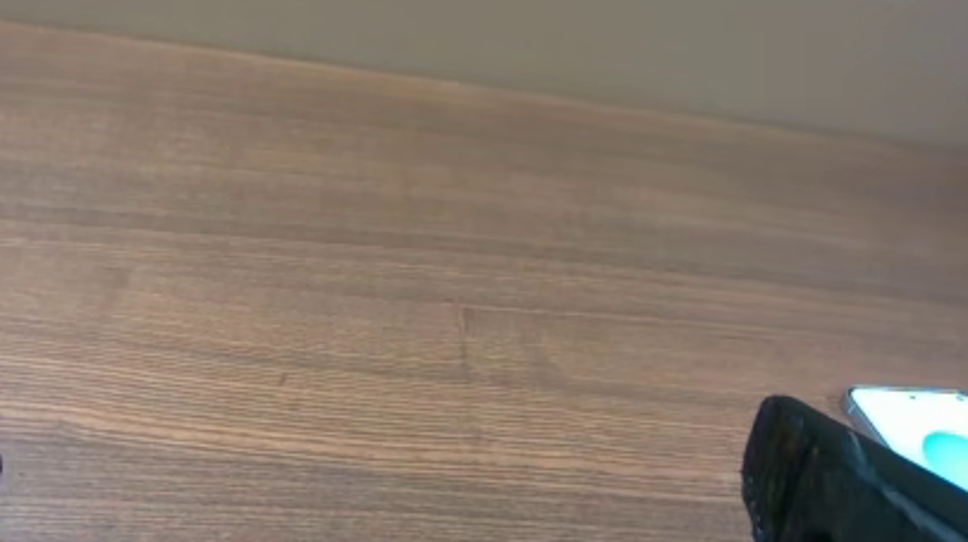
Side of the phone with respect to the end effector: left or right?
right
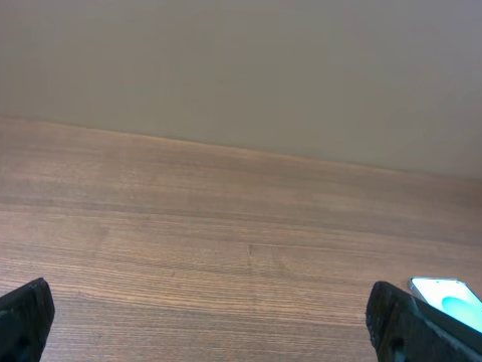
Side of the phone with respect to the end effector: left or right?
right
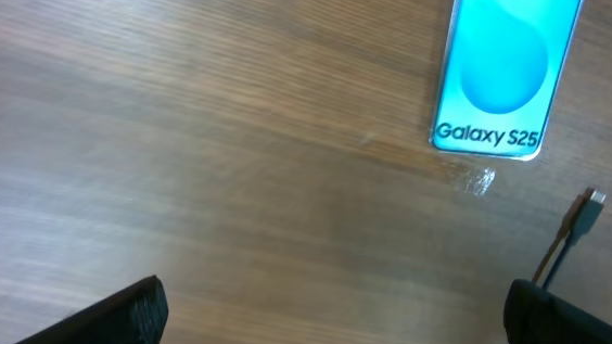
Side of the phone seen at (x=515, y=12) with respect to the end effector: left or right?
right
